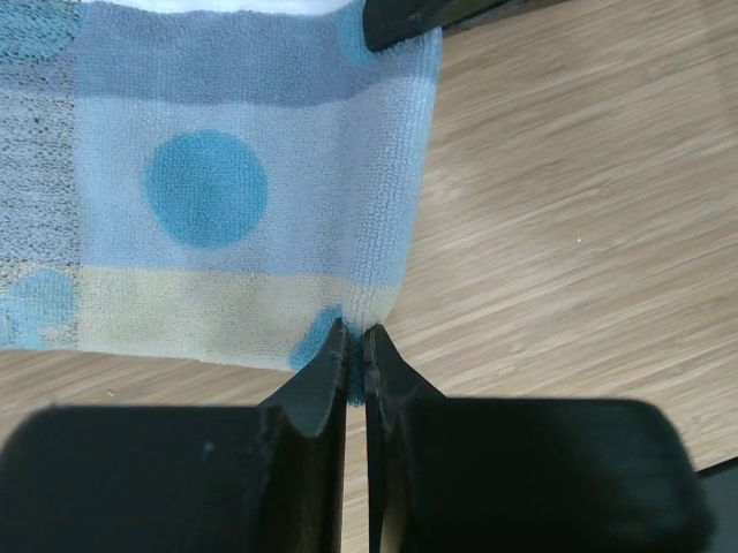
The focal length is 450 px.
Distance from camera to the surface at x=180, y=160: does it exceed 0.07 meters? yes
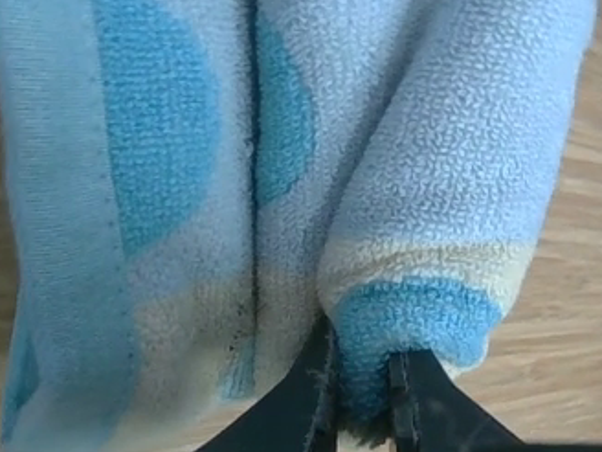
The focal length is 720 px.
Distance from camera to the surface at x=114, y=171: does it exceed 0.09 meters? yes
